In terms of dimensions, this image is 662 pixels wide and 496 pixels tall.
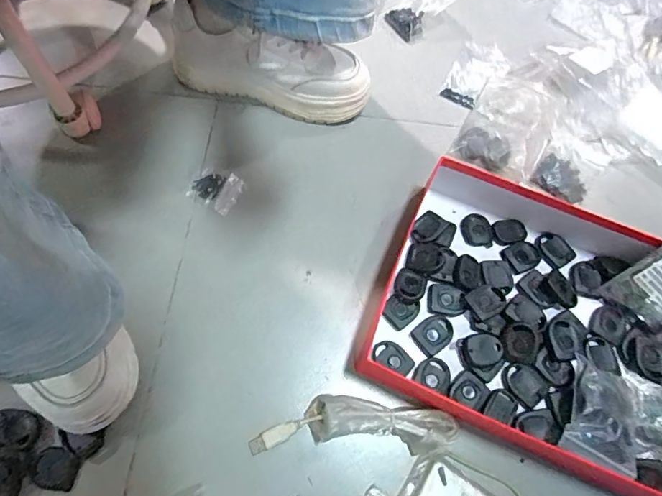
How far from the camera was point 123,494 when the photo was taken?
1.223 ft

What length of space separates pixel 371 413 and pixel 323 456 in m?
0.058

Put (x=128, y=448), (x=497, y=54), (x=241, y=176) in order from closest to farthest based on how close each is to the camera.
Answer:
(x=128, y=448)
(x=241, y=176)
(x=497, y=54)

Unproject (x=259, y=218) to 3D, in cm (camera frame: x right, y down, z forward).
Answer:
(-8.1, -3.3, 48.7)

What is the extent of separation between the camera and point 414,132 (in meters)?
0.548

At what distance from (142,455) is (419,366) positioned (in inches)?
10.50

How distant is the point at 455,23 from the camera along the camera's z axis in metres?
0.622

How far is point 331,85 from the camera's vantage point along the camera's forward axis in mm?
502

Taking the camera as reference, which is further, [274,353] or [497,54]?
[497,54]

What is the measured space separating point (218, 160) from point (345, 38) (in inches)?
7.73

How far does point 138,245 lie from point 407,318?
0.291m

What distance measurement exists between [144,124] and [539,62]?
1.649 feet

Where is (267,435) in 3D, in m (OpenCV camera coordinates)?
(-0.058, 0.168, 0.396)

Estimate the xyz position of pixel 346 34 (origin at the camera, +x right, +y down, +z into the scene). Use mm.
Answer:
(15, -217, 435)

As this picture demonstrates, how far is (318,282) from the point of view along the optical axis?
1.516ft

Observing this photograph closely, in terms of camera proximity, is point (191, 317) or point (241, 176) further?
point (241, 176)

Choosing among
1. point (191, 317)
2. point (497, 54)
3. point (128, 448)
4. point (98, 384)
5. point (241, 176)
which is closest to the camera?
point (98, 384)

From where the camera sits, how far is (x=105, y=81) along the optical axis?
0.526 metres

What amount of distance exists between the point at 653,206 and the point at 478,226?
0.216m

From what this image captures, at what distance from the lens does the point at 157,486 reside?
0.380 meters

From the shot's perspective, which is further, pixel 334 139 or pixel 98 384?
pixel 334 139

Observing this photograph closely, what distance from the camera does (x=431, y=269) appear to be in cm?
46.9

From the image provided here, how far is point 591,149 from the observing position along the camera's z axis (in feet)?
1.828
